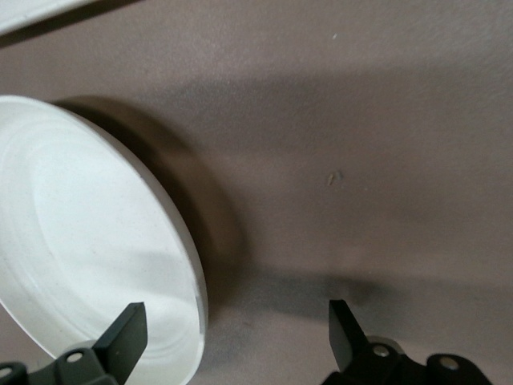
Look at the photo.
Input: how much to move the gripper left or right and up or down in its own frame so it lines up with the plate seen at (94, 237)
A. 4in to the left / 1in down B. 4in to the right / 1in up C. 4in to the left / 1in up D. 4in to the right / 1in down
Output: C. 4in to the left / 1in up
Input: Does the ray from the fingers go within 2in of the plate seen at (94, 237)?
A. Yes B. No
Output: B. No
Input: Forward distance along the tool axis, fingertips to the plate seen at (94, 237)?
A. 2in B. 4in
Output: A. 2in
